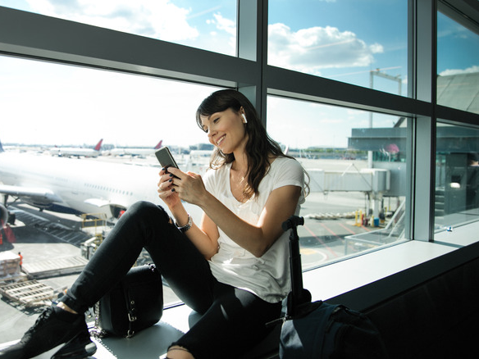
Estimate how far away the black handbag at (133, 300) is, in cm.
141.1
